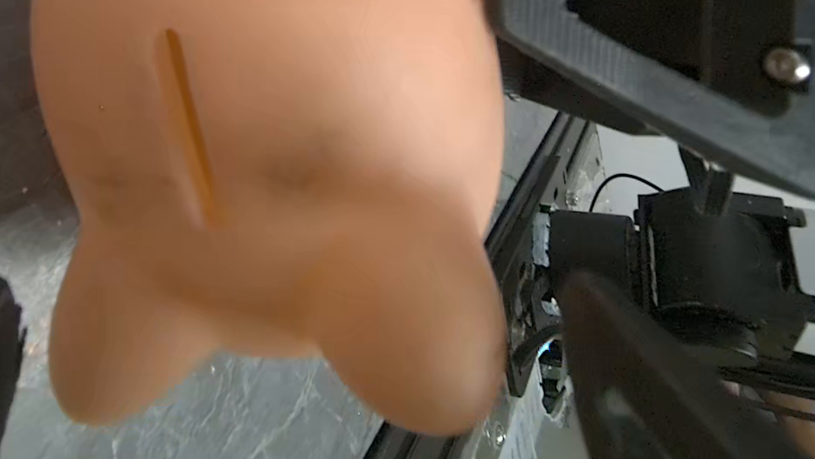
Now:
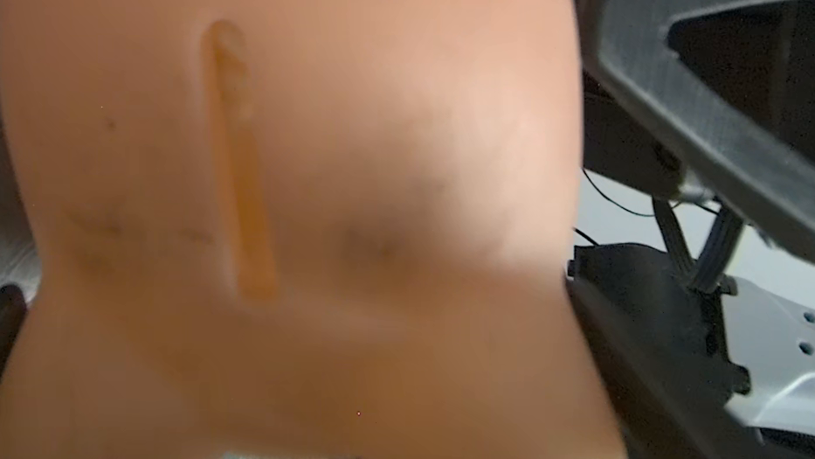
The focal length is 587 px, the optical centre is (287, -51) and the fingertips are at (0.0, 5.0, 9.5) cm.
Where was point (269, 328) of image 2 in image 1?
[229, 245]
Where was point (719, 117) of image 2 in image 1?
[624, 62]
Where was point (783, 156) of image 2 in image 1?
[689, 89]
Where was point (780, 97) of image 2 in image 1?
[708, 36]
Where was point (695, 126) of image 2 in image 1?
[602, 72]
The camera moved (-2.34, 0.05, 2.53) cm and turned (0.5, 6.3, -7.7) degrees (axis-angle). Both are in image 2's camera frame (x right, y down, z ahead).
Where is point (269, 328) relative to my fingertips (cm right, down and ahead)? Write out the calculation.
Same point in image 1: (229, 245)
Lens distortion: small
Corrected for the turn = (229, 245) rotated by (-0.5, -6.3, 7.7) degrees = (122, 243)
Disparity in x = 122 - 269 = -147 px
Pixels from centre = 122 - 287 = -165 px
Depth = (focal length · move right - pixels from centre · move ahead) / disparity = (587 · (-2.34) - (-165) · 2.53) / (-147) = (-1373.58 - (-417.45)) / (-147) = -956.13 / (-147) = 6.5 cm
Right of the camera ≈ -0.2 cm
Down from the camera ≈ 3.9 cm
From the fingertips = (right, down, depth) - fingertips = (-0.2, 3.9, 6.5) - (0.0, 5.0, 9.5) = (-0.2, -1.1, -3.0) cm
If I closed now, would that point be between the fingertips? no
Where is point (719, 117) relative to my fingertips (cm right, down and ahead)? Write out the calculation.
Same point in image 1: (624, 62)
Lens distortion: small
Corrected for the turn = (624, 62) rotated by (-0.5, -6.3, 7.7) degrees = (527, 99)
Disparity in x = 527 - 719 = -192 px
Pixels from centre = 527 - 287 = 240 px
Depth = (focal length · move right - pixels from centre · move ahead) / disparity = (587 · (-2.34) - 240 · 2.53) / (-192) = (-1373.58 - 607.2) / (-192) = -1980.78 / (-192) = 10.3 cm
Right of the camera ≈ 7.6 cm
Down from the camera ≈ 2.7 cm
From the fingertips = (right, down, depth) - fingertips = (7.6, 2.7, 10.3) - (0.0, 5.0, 9.5) = (7.6, -2.3, 0.8) cm
If I closed now, would that point be between the fingertips? no
